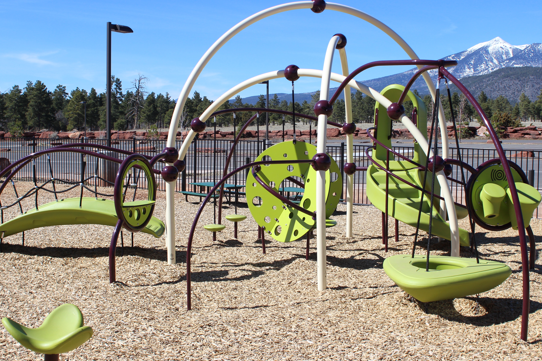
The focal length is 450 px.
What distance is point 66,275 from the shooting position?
5.47 m

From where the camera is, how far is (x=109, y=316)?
421cm

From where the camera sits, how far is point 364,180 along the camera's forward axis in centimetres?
1623

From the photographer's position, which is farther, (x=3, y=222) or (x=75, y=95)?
(x=75, y=95)

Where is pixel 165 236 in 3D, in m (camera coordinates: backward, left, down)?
(-7.82, 1.82, 0.97)

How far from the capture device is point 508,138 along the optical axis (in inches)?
1872

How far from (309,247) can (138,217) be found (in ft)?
8.35

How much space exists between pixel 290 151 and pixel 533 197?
296 centimetres

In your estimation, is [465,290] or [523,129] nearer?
[465,290]

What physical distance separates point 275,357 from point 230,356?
34 cm

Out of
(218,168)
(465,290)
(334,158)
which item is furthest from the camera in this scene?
(218,168)

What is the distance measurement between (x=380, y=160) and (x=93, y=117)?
3012 inches

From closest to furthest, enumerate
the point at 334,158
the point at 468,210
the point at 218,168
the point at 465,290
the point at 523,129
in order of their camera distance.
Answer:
the point at 465,290 < the point at 468,210 < the point at 334,158 < the point at 218,168 < the point at 523,129

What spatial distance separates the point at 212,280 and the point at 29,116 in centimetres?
7545

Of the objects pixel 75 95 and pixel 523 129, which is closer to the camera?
pixel 523 129

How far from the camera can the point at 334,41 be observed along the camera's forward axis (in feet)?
17.0

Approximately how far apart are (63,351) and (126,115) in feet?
260

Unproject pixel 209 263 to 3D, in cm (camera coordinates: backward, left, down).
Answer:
(-611, 82, 111)

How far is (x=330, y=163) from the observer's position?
15.5ft

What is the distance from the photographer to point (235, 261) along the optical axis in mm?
6217

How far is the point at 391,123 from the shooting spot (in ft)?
23.5

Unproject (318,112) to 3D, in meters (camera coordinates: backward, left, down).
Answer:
(-4.78, -0.51, -0.73)

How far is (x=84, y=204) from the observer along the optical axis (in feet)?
20.8
